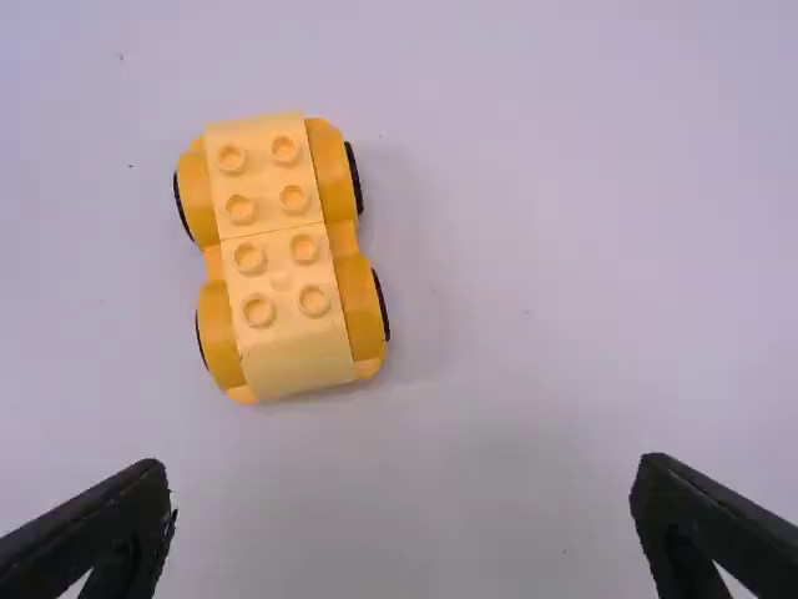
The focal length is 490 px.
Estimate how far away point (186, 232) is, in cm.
17.0
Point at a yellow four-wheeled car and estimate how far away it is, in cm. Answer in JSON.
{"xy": [283, 250], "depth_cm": 14.6}
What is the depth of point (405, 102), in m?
0.202
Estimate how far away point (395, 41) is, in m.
0.207
